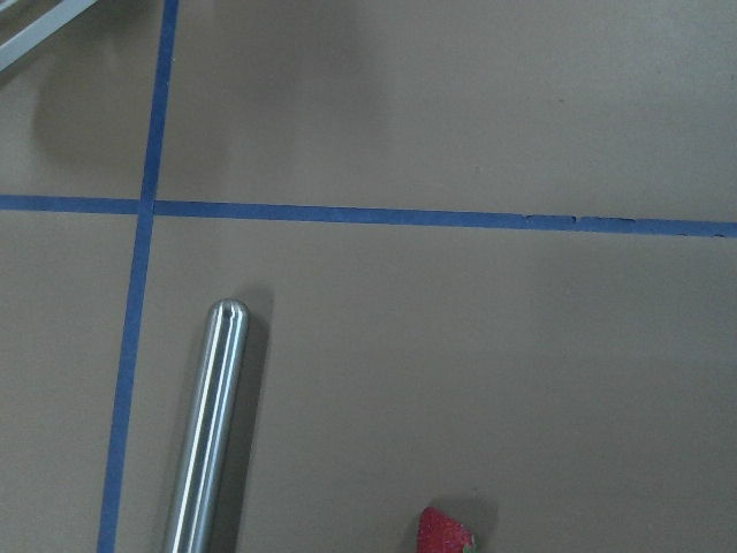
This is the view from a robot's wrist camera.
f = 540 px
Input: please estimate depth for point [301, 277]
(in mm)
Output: 326
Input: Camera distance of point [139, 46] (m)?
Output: 0.352
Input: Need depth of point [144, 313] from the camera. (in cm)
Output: 32.3
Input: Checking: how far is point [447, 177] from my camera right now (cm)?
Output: 33.5
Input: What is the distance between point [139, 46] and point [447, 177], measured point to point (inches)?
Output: 8.7
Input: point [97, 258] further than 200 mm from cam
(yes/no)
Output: yes
